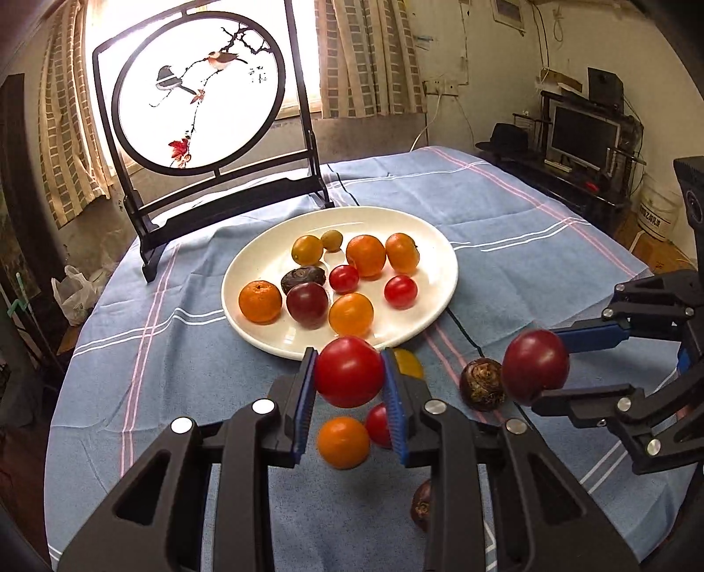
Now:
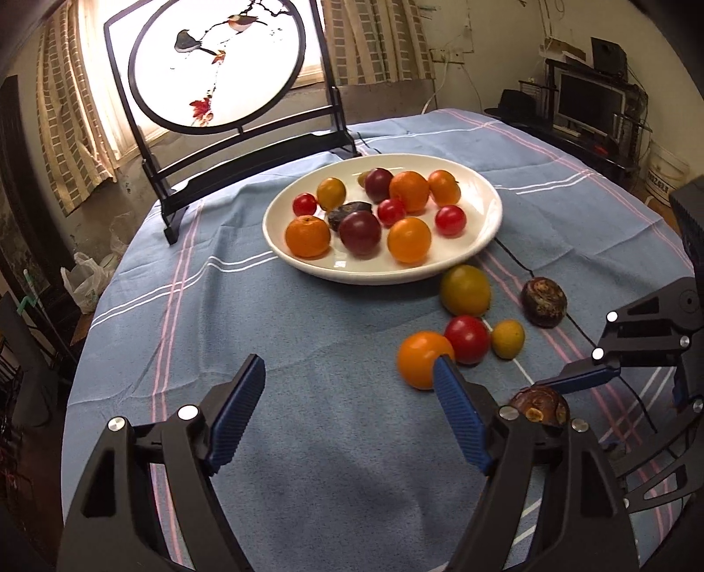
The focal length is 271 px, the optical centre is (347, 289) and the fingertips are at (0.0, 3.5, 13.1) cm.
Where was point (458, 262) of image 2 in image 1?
[400, 341]
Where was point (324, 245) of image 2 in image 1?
[273, 312]
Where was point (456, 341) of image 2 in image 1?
[374, 429]
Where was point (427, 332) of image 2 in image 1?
[348, 418]
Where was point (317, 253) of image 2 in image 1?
[267, 319]
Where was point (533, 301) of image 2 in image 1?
[469, 387]
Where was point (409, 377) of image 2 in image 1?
[324, 457]
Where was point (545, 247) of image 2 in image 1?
[502, 320]
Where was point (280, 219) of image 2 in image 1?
[238, 280]
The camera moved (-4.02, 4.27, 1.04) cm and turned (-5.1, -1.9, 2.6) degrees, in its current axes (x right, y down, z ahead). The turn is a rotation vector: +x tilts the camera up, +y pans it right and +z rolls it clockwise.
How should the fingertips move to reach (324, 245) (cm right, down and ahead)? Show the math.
Match in image 1: (273, 312)
Lens distortion: small
Without the rotation = (273, 312) rotated by (5.1, 1.9, -2.6) degrees = (283, 291)
Disparity in y = 291 - 245 = 46 px
Pixels from centre = 291 - 289 = 2 px
Depth = (focal length · move down - pixels from centre · move ahead) / disparity = (271 · 4.27 - 2 · 1.04) / 46 = (1157.17 - 2.08) / 46 = 1155.09 / 46 = 25.1 cm
Right of the camera = (x - centre x) · depth / focal length = (324 - 347) · 25.1 / 271 = -2.1 cm
Down from the camera = (y - centre y) · depth / focal length = (245 - 289) · 25.1 / 271 = -4.1 cm
From the fingertips = (right, down, depth) - fingertips = (-2.1, -4.1, 25.1) - (0.0, 3.5, 13.1) = (-2.1, -7.6, 12.0) cm
Between the fingers? no
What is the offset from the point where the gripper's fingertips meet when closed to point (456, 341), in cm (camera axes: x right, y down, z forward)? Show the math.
Match in image 1: (374, 429)
Lens distortion: noticeable, but triangulation still works here
Without the rotation = (374, 429) rotated by (5.1, 1.9, -2.6) degrees = (387, 399)
Disparity in x = 387 - 456 = -69 px
Pixels from centre = 387 - 347 = 40 px
Depth = (focal length · move right - pixels from centre · move ahead) / disparity = (271 · (-4.02) - 40 · 1.04) / (-69) = (-1089.42 - 41.6) / (-69) = -1131.02 / (-69) = 16.4 cm
Right of the camera ≈ 7.1 cm
Down from the camera ≈ 3.4 cm
From the fingertips = (right, down, depth) - fingertips = (7.1, 3.4, 16.4) - (0.0, 3.5, 13.1) = (7.1, -0.1, 3.3) cm
Between the fingers? no
